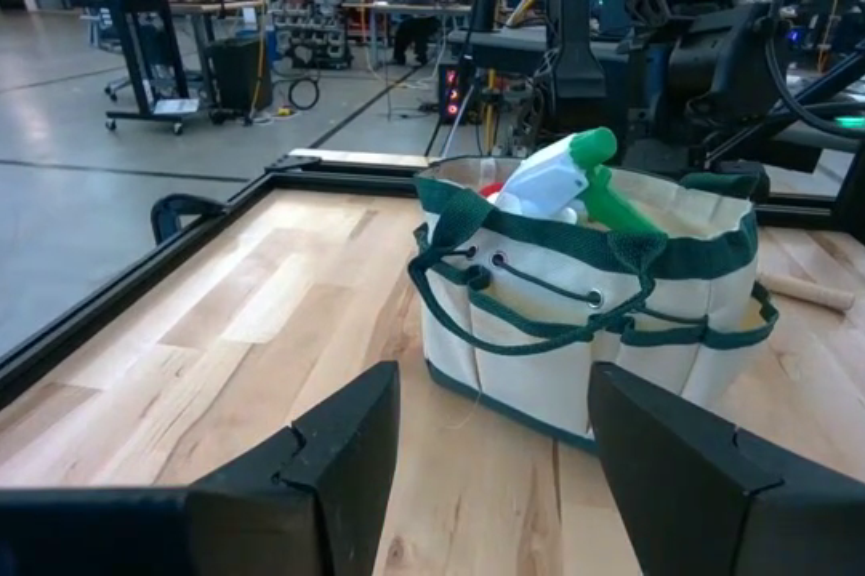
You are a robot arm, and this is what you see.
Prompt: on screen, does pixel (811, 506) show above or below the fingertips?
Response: below

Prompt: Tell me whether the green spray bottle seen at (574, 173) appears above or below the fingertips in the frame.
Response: above

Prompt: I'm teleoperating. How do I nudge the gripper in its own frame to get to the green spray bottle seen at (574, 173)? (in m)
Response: right 0.052 m / up 0.022 m / forward 0.171 m

